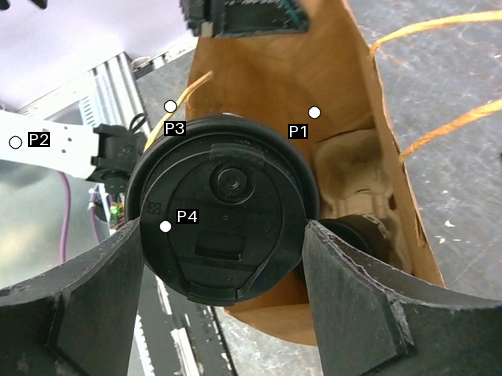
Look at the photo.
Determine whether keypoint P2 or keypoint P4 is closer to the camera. Keypoint P4.
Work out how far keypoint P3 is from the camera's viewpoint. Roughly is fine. 0.64 m.
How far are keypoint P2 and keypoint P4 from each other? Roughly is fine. 0.36 m.
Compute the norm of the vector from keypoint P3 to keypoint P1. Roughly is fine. 0.32 m.
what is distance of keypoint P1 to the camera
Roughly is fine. 0.43 m.
